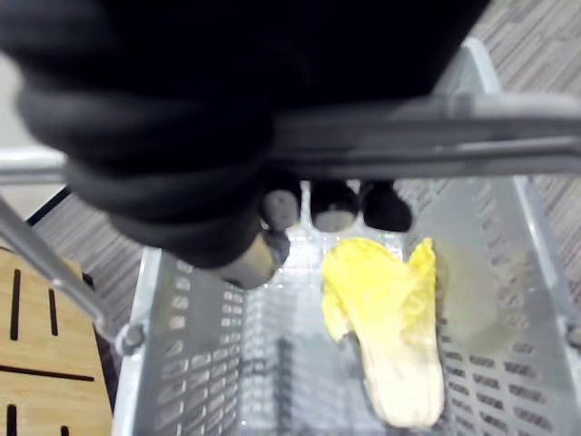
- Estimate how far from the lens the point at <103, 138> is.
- 4.7 centimetres
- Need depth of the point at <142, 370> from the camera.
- 16.7 centimetres
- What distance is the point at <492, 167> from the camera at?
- 6.9 centimetres
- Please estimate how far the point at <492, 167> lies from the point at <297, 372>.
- 33.3 centimetres
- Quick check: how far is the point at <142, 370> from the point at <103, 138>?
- 16.6 centimetres
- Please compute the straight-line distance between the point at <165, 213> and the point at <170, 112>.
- 2.2 centimetres
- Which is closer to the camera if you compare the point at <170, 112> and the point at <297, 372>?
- The point at <170, 112>
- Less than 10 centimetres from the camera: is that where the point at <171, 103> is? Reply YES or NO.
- YES
